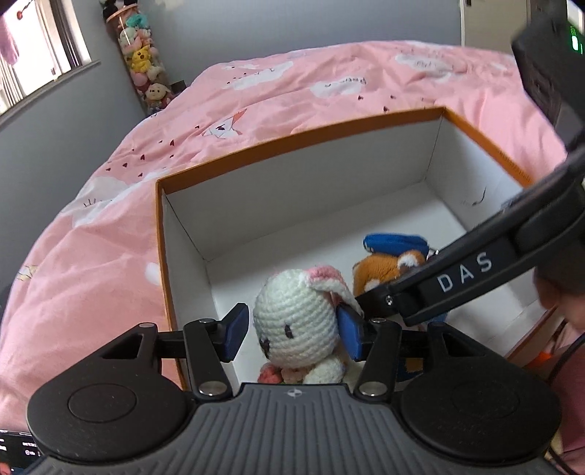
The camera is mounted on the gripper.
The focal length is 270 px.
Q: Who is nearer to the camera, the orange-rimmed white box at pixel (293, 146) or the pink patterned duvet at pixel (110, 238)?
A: The orange-rimmed white box is the nearer one.
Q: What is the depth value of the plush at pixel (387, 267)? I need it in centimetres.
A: Depth: 16.8 cm.
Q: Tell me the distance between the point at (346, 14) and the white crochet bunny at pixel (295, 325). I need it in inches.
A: Straight line: 83.3 in.
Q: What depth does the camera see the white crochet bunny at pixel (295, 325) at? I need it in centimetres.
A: I'd say 14.0 cm.
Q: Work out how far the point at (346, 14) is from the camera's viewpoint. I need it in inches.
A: That's 54.8 in.
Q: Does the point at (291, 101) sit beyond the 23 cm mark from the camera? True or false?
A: true
